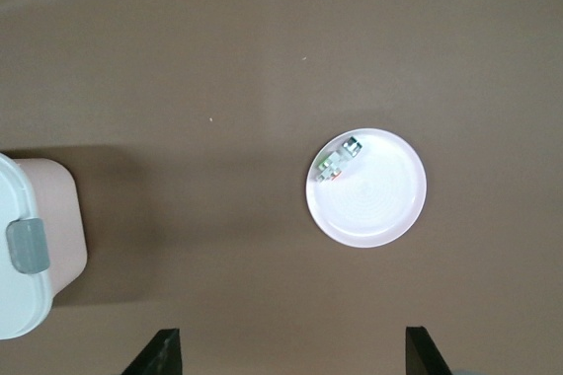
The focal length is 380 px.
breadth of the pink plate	18.8 cm
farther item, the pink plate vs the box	the pink plate
